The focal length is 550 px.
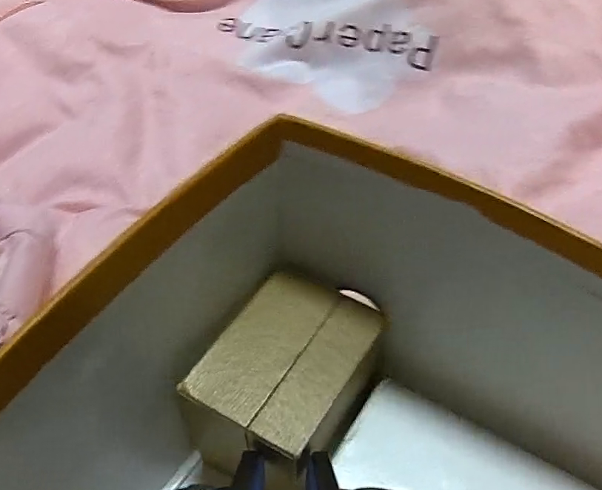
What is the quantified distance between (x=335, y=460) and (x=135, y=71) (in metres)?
0.286

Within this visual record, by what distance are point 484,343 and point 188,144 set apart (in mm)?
222

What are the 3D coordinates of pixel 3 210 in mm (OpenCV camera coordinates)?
(-130, -19, 219)

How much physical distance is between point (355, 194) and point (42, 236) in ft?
0.485

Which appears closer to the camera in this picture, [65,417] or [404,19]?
[65,417]

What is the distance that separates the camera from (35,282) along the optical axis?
0.705 ft

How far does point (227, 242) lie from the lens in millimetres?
159

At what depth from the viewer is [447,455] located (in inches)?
7.03

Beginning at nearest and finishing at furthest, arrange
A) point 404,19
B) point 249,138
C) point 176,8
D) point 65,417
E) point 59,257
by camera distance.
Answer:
point 65,417 < point 249,138 < point 59,257 < point 404,19 < point 176,8

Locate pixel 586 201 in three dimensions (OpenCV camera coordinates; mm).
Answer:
(147, -27, 261)

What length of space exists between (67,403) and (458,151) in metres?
0.240

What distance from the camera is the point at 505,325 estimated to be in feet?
0.514

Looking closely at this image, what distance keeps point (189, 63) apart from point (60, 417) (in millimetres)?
299

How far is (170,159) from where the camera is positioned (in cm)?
31.5

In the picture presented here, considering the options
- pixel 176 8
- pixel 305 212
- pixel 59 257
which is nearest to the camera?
pixel 305 212

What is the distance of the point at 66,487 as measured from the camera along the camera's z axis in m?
0.131

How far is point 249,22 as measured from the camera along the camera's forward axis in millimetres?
412

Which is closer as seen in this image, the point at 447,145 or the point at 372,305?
the point at 372,305

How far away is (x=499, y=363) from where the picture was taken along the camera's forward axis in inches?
6.55

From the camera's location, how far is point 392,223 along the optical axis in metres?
0.161

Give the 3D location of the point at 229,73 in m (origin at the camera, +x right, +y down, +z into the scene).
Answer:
(-0.048, -0.119, 0.370)

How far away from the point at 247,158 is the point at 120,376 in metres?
0.068
